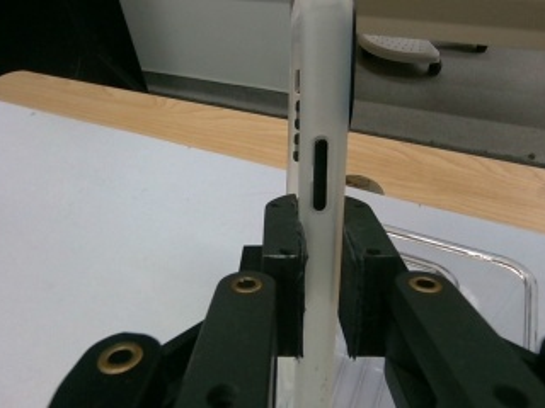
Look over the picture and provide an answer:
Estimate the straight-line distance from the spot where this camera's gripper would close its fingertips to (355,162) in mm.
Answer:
229

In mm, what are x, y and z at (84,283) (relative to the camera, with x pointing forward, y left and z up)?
(240, 121, -51)

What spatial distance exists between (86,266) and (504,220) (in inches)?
11.72

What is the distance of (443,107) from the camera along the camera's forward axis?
140.7 centimetres

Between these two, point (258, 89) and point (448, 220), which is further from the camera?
point (258, 89)

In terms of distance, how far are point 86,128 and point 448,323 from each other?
1.301 ft

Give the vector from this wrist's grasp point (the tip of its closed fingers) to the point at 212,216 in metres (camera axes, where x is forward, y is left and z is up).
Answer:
(0.158, 0.056, -0.003)

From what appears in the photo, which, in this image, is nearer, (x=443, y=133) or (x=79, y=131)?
(x=79, y=131)

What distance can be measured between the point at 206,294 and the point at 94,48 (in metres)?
1.431

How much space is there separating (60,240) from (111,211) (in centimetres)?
3.9

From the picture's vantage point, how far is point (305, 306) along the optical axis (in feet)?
0.267

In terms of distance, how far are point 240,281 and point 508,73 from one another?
1.871 m

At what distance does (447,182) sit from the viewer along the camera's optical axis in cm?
29.9

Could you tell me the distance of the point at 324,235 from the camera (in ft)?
0.241

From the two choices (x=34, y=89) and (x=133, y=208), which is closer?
(x=133, y=208)

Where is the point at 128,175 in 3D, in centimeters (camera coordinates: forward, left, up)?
(31.5, 12.1, 2.4)

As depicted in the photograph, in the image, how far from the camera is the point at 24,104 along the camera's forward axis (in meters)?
0.475

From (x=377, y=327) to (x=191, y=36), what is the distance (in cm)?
160.4

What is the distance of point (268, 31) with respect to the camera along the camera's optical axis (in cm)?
132.6

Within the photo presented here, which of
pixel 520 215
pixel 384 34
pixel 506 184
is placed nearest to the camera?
pixel 520 215

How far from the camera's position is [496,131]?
4.167ft

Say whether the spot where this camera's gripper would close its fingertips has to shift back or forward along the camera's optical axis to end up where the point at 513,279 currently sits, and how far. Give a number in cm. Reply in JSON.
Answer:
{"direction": "forward", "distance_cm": 9.7}

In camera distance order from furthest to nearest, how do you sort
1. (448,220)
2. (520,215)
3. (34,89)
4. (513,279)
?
(34,89), (520,215), (448,220), (513,279)

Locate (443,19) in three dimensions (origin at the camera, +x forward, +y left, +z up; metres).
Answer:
(1.069, -0.506, 0.546)

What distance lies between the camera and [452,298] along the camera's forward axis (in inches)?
2.56

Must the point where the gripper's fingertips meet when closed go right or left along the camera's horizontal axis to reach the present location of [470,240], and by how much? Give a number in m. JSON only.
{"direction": "right", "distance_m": 0.115}

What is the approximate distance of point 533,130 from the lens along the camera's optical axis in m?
1.258
